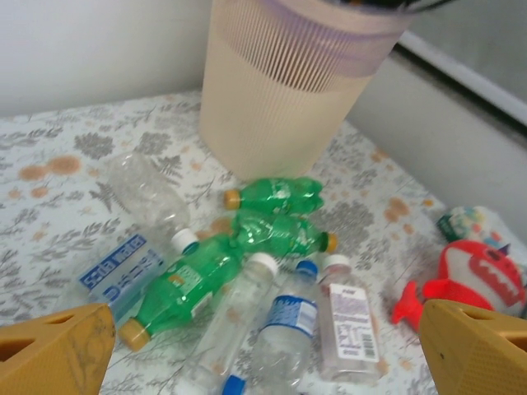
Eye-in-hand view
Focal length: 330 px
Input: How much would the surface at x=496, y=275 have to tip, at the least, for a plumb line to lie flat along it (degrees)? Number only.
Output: 77
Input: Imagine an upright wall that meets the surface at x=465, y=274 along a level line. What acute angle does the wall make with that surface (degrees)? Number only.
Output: 41
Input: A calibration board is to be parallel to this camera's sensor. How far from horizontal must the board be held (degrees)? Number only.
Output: 45
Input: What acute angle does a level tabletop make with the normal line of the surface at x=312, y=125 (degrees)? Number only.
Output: 4
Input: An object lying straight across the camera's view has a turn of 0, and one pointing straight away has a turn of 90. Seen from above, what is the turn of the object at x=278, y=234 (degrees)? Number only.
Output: 2
